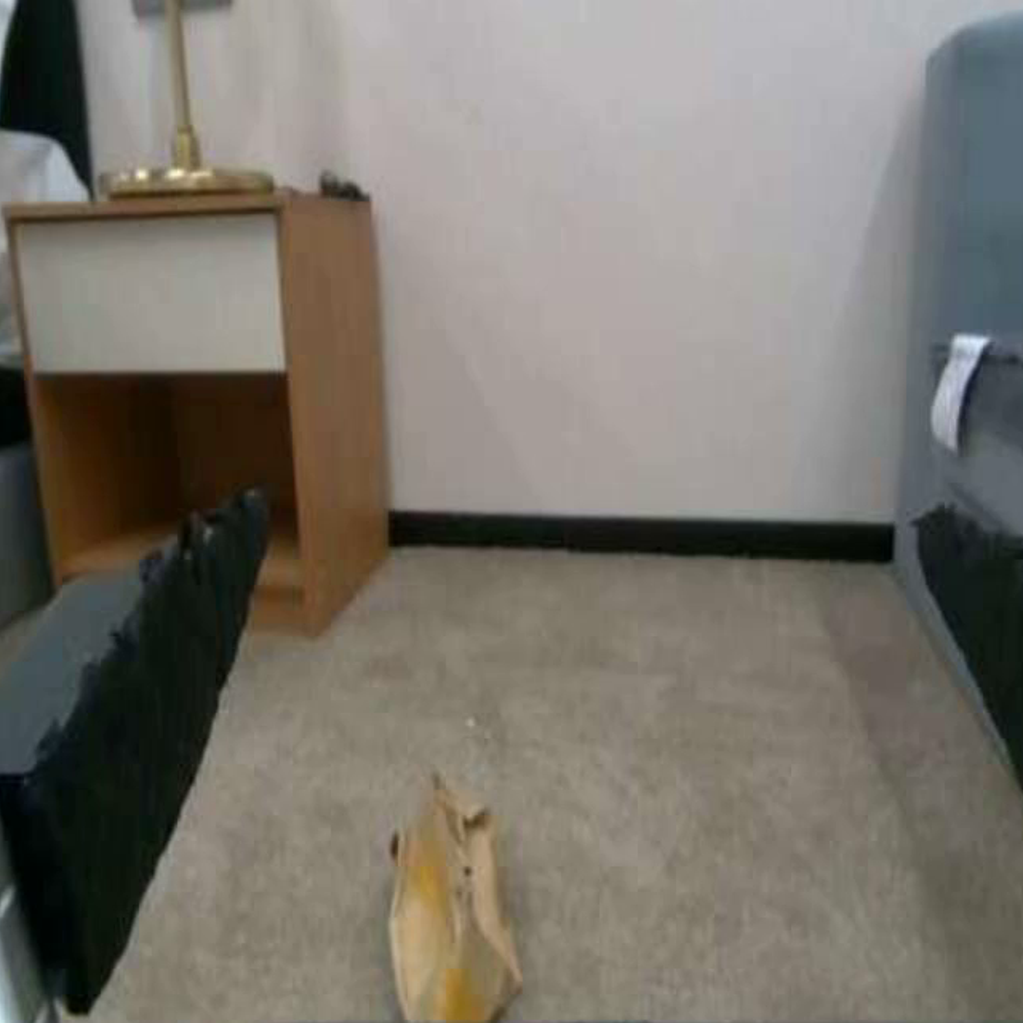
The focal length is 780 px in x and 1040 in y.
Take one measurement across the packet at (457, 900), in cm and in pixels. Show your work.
True span: about 8.9 cm
Opposite edges: (388, 909), (502, 895)
Span in pixels = sqrt((502 - 388)^2 + (909 - 895)^2) = 115 px
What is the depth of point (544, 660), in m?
1.00
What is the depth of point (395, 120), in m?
1.24
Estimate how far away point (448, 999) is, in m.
0.52
